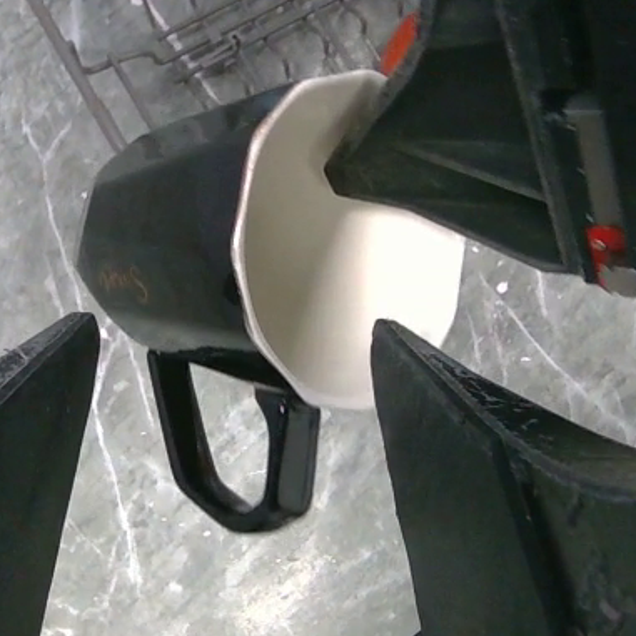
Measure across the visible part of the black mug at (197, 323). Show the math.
Real size ≈ 10.5 cm
Edges: (180, 120), (214, 517)
Size in the image = √((214 − 180)² + (517 − 120)²) = 398 px
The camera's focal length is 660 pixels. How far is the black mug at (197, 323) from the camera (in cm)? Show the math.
Depth = focal length × real size ÷ size in the image = 660 × 10.5 ÷ 398 = 17.4 cm
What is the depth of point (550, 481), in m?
0.073
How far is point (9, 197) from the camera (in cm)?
39.4
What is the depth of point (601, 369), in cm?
40.8
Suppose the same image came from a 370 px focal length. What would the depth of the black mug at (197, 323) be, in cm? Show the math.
Depth = focal length × real size ÷ size in the image = 370 × 10.5 ÷ 398 = 9.8 cm
